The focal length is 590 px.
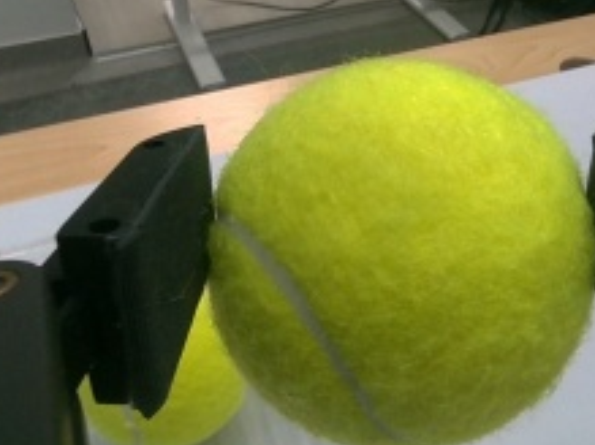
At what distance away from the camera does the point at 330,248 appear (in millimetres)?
69

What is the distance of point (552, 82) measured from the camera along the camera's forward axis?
0.447m

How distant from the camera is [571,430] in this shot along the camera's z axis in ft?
0.822

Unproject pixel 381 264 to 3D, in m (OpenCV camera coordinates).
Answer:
(0.010, 0.005, 0.067)

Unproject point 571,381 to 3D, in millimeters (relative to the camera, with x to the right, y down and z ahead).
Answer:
(130, 76, 267)

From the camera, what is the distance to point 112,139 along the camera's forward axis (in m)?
0.439

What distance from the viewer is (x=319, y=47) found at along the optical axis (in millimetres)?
1805

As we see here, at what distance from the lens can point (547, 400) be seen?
26.1cm

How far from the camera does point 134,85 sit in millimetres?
1649

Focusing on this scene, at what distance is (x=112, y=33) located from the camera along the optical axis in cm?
182.9

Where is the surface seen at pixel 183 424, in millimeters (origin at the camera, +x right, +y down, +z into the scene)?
(-40, 72, 214)

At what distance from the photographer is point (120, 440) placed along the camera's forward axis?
0.222m

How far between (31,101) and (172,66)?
37.7cm

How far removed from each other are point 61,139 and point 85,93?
1.272m

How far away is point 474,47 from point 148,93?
1.240m

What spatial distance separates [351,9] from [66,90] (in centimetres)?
95.1

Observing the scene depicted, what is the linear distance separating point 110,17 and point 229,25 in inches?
14.50

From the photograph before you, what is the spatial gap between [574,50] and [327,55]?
1300 millimetres
